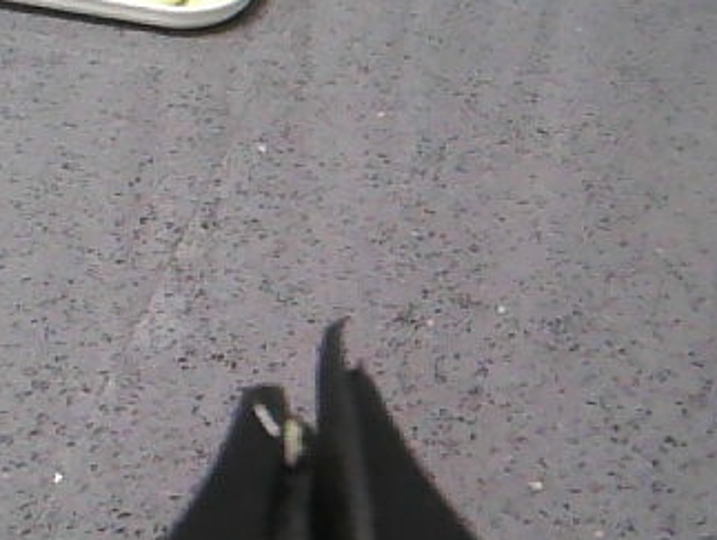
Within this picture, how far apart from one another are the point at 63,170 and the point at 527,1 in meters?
0.263

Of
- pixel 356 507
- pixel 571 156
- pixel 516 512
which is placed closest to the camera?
pixel 356 507

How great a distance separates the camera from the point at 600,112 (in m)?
0.472

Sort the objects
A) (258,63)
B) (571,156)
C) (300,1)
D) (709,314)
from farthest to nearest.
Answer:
(300,1) > (258,63) > (571,156) > (709,314)

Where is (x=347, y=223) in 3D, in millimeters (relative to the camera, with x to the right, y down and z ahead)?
(-4, -17, 400)

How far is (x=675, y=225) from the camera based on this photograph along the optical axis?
1.361 ft

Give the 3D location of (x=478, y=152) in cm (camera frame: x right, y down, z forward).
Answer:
(4.8, -4.8, 44.3)

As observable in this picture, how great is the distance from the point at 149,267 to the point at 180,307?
0.91 inches

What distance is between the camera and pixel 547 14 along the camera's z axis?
542mm

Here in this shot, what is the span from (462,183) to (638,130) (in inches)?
3.54

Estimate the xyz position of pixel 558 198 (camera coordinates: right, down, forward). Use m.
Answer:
(0.076, -0.027, 0.421)

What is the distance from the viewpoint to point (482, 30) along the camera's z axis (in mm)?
524

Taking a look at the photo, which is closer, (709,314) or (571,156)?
(709,314)

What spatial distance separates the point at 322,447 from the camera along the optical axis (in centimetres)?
9.9

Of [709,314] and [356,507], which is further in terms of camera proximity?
[709,314]

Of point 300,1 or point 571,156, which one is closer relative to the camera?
point 571,156

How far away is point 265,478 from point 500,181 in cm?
34.5

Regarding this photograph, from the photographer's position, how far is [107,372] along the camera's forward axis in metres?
0.334

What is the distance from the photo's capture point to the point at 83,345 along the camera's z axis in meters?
0.342

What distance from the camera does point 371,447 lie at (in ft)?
0.321

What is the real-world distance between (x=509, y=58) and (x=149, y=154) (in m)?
0.179

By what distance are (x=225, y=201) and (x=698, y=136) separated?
20.3cm

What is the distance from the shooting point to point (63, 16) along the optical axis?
0.503 m
